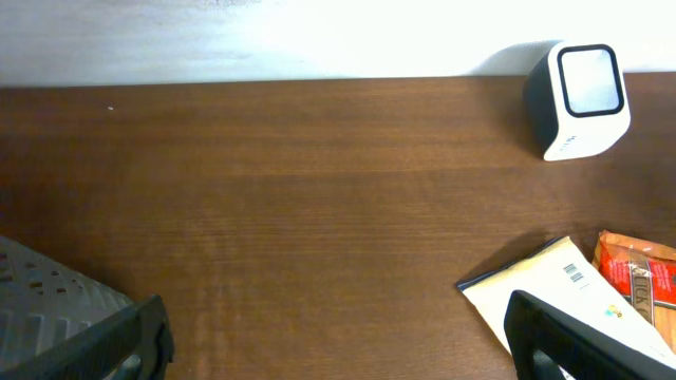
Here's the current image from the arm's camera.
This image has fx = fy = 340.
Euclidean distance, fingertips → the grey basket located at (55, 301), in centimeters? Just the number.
22.2

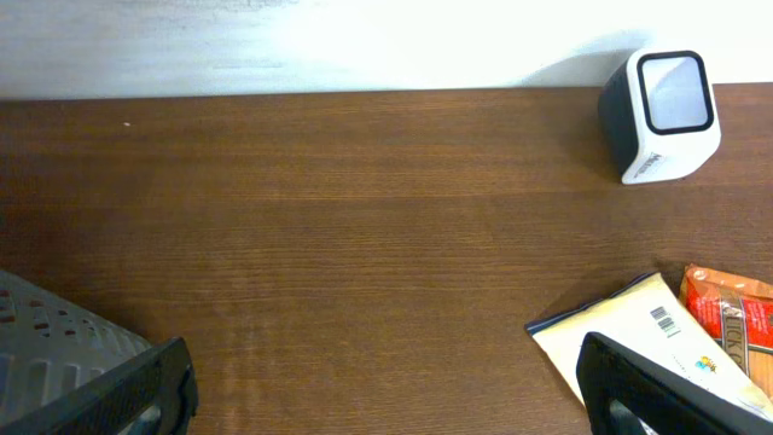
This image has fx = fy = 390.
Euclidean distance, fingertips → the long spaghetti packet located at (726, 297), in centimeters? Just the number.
41.6

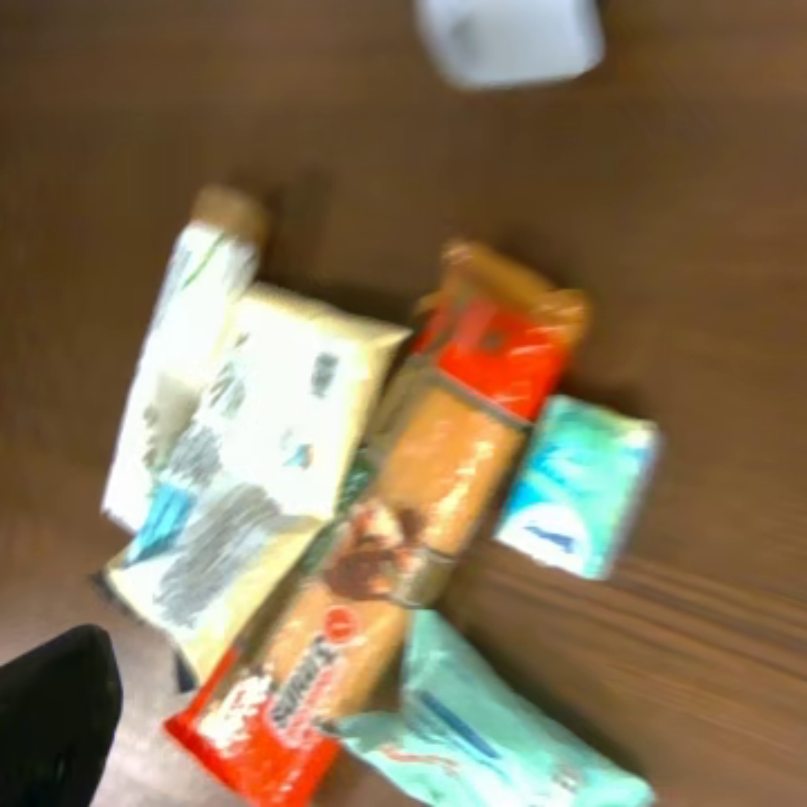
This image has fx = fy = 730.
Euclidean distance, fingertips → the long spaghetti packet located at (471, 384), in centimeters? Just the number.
26.6

